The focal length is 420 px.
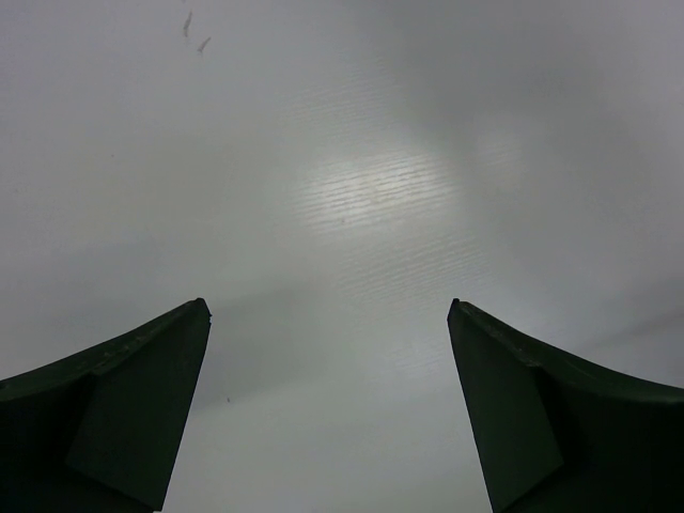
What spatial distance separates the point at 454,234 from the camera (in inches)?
13.51

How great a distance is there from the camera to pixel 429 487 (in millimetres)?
356

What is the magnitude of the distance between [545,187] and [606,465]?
0.335m

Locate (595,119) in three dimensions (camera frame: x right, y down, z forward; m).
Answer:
(0.218, -0.120, 0.361)

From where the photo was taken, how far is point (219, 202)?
305 mm

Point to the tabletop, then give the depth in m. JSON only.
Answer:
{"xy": [353, 182], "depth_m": 0.323}

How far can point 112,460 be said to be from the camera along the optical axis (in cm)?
8.8

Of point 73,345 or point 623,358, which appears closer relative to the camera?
point 73,345

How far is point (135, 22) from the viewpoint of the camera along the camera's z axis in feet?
0.938

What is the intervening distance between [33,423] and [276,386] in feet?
0.878

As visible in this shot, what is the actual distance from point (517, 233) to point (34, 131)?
36.9cm

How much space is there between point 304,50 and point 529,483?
308 millimetres

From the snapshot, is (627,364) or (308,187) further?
(627,364)

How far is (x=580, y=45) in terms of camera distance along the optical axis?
0.353 meters

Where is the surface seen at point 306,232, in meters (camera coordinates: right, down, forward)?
(-0.030, -0.019, 0.319)

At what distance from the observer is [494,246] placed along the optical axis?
0.351 meters

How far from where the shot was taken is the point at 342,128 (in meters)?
0.319

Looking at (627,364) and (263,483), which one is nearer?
(263,483)
